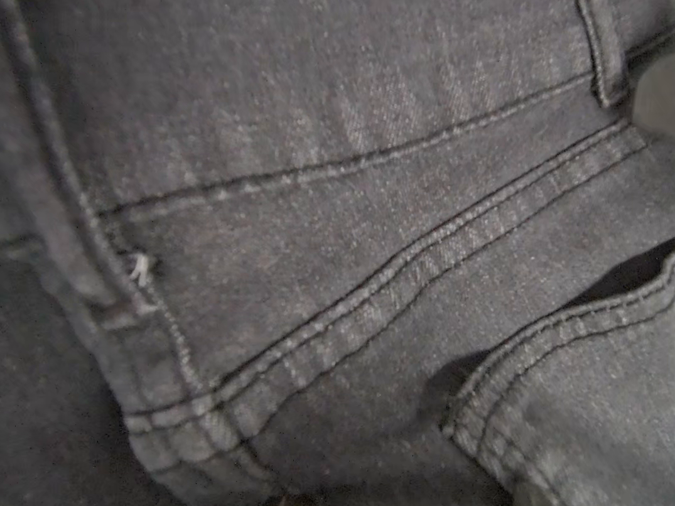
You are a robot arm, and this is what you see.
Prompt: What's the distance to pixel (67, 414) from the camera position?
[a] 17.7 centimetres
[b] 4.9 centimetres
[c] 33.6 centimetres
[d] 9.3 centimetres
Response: d

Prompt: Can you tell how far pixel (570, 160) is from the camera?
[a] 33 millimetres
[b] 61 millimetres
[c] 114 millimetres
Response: c

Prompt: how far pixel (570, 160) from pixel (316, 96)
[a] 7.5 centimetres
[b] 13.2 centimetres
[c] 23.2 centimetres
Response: a

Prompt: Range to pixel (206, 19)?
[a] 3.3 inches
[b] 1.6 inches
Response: a

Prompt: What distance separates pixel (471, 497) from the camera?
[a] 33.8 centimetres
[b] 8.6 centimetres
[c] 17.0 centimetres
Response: b

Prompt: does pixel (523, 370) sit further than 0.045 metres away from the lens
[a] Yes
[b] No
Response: a

